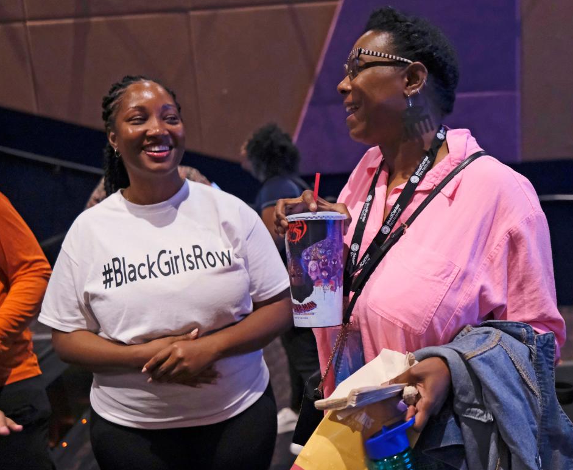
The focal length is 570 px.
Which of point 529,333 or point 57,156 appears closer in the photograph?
point 529,333

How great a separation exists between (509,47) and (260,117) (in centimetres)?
204

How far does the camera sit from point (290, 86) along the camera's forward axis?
15.2 feet

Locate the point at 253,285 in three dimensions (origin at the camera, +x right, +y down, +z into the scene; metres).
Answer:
(-0.09, 0.14, 1.54)

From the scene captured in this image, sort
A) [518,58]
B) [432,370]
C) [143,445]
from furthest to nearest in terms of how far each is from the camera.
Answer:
1. [518,58]
2. [143,445]
3. [432,370]

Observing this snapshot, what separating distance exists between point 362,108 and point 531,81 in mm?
3841

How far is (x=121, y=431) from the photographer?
1466 millimetres

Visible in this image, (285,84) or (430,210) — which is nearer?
(430,210)

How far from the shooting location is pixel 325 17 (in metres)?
4.50

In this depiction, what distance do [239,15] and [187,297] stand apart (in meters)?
3.65

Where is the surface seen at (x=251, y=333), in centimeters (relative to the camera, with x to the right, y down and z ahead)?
(-9, 26, 148)

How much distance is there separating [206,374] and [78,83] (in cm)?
394

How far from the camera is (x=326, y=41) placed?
454cm

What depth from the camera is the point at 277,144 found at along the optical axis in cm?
320

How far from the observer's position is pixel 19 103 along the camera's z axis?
15.8 ft

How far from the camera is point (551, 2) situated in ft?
14.4

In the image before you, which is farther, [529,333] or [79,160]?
[79,160]

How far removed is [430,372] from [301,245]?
0.35 metres

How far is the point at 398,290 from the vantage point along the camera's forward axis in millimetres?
1107

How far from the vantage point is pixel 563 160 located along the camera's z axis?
463cm

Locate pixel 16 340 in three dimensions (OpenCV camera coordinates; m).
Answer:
(-0.84, 0.33, 1.79)

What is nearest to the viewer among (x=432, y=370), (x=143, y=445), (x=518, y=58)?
(x=432, y=370)

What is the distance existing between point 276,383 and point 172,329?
232cm
